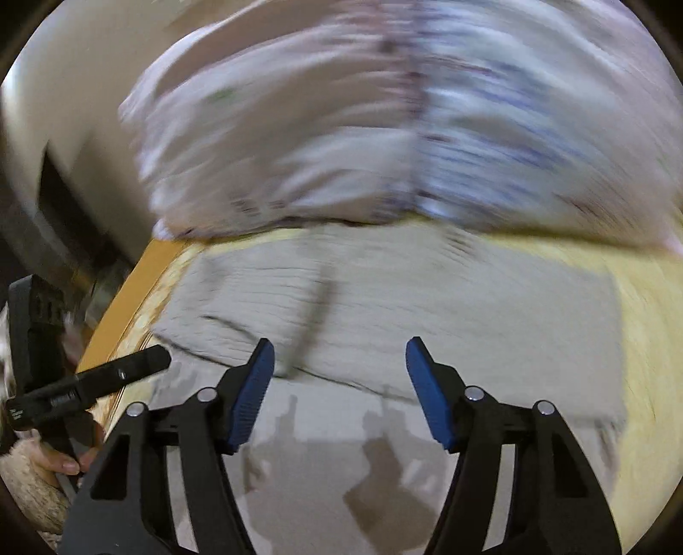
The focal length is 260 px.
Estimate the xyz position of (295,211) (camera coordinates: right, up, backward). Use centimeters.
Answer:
(-5.9, 8.7, -32.8)

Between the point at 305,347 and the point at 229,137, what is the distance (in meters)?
0.249

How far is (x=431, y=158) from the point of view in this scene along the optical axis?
24.3 centimetres

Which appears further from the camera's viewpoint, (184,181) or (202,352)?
(184,181)

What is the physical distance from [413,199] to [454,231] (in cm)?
6.3

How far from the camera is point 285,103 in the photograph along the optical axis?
0.747 feet

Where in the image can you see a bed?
(640, 307)

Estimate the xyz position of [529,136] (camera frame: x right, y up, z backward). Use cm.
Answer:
(16.7, 12.7, -16.3)

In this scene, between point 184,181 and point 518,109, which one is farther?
point 184,181

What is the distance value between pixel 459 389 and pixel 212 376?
0.777ft

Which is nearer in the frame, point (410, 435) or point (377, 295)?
point (410, 435)

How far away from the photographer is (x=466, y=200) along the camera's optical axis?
0.765ft

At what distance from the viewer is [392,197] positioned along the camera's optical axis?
0.282m

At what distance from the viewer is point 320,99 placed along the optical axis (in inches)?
8.87

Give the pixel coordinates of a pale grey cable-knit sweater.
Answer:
[384,299]

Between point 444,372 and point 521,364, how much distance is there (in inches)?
5.11

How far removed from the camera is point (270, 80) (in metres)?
0.206

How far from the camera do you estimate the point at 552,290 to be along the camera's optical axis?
0.610ft

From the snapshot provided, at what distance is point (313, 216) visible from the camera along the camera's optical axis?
322 mm
